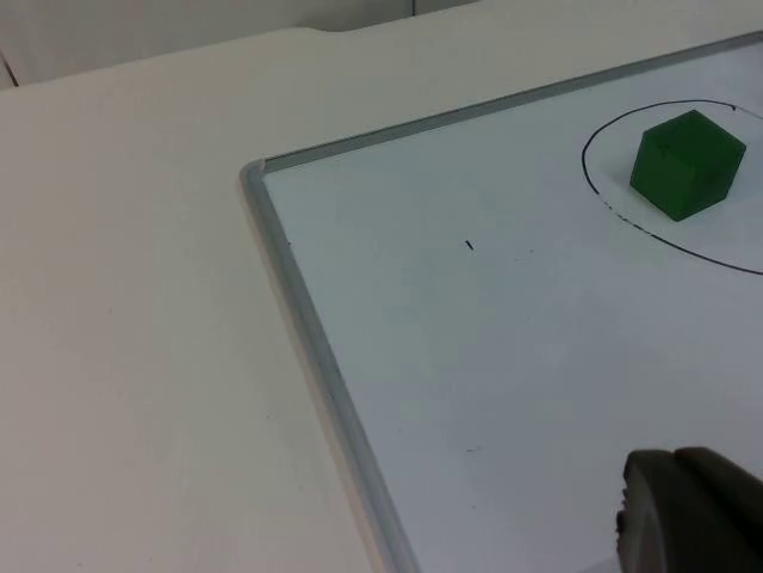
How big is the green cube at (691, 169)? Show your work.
True size ~ 7.5 cm
Edge pixels: (644, 136), (726, 194)
Size in pixels = sqrt((726 - 644)**2 + (194 - 136)**2) = 100 px
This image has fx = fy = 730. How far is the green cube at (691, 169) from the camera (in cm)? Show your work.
Depth = focal length * true size / size in pixels = 730 * 7.5 / 100 = 54.8 cm
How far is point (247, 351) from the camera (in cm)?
47.1
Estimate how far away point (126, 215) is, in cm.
56.0
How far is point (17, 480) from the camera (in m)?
0.42
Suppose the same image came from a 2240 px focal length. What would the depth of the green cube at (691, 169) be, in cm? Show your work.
Depth = focal length * true size / size in pixels = 2240 * 7.5 / 100 = 168.0 cm
